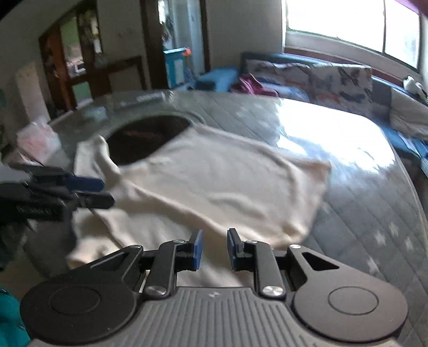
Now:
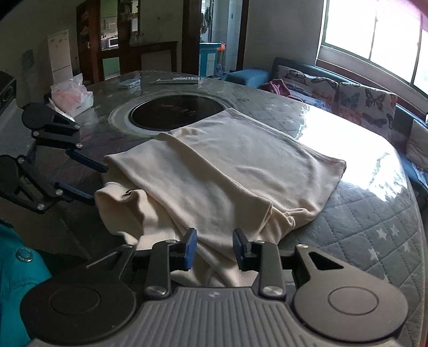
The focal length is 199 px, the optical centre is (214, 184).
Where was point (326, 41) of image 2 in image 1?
[291, 27]
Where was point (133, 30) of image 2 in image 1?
[97, 51]
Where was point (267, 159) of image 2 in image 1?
[242, 180]
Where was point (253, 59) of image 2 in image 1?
[220, 58]
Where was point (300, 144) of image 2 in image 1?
[277, 153]
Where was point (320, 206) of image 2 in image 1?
[306, 227]
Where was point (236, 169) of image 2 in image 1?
[208, 201]
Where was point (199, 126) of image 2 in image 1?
[165, 154]
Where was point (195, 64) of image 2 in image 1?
[164, 74]
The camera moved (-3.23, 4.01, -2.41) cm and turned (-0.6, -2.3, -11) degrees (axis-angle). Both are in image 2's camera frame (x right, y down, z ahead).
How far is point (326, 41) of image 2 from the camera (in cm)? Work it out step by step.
Match in image 1: (291, 27)
Lens distortion: too large to triangulate
Depth ≈ 183.8 cm
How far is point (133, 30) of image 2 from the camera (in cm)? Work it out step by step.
Match in image 1: (97, 51)
Lens distortion: too large to triangulate
Depth ≈ 239.3 cm
